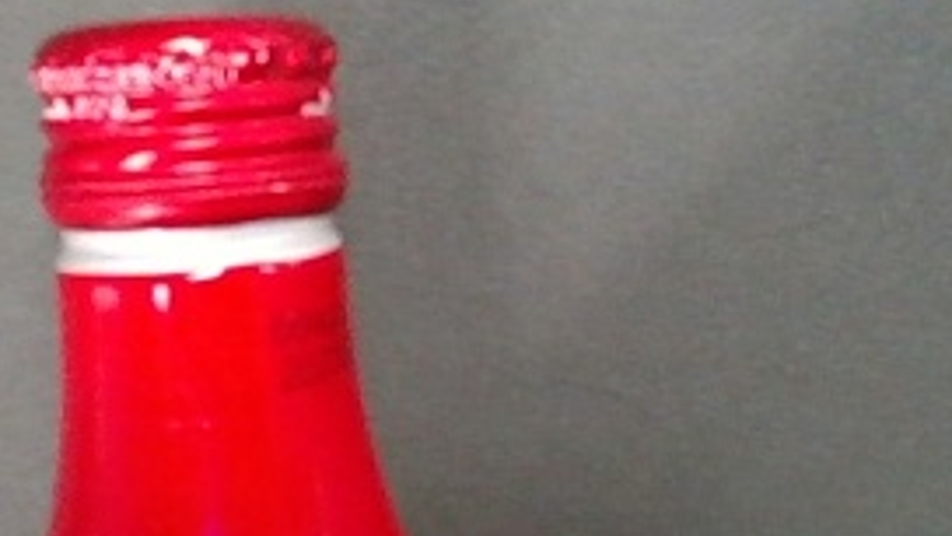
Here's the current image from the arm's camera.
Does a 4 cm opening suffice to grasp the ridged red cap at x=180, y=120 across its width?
Yes

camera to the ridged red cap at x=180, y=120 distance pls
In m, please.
The depth is 0.109 m.

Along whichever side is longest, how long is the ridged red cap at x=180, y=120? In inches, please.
I'd put the ridged red cap at x=180, y=120 at 0.9 in.

